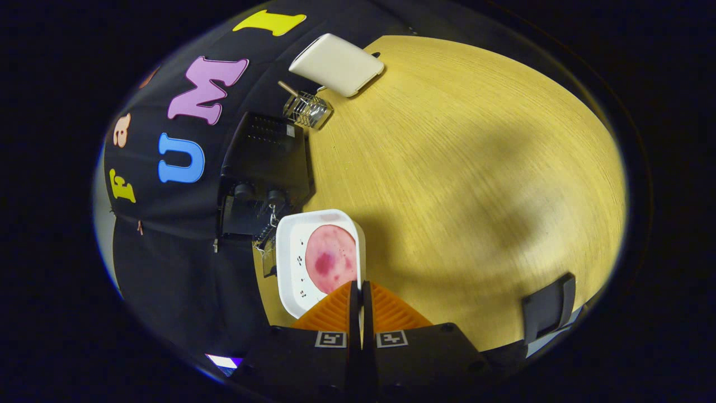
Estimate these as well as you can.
Distance of the yellow wood-grain table at x=475, y=168 from the lens?
[A] 10.1 inches
[B] 6.2 inches
Answer: B
Distance of pixel x=255, y=305 from the lens?
[A] 17.1 inches
[B] 52.5 inches
[C] 9.8 inches
[D] 30.0 inches
Answer: D
Distance of pixel x=381, y=127 from the lens?
[A] 2.2 inches
[B] 10.1 inches
[C] 4.7 inches
[D] 22.0 inches
Answer: B
Distance of the white tray at x=290, y=263 from the lens?
[A] 8.9 inches
[B] 16.1 inches
Answer: A
Distance of pixel x=373, y=141 from the lens?
[A] 2.1 inches
[B] 3.6 inches
[C] 10.5 inches
[D] 6.1 inches
Answer: C
Distance of the black toaster oven at x=267, y=162 from the lens?
[A] 12.1 inches
[B] 19.9 inches
[C] 7.3 inches
Answer: A
In this picture, how far from the camera is pixel x=313, y=111?
[A] 9.8 inches
[B] 14.6 inches
[C] 21.7 inches
[D] 32.4 inches
Answer: B
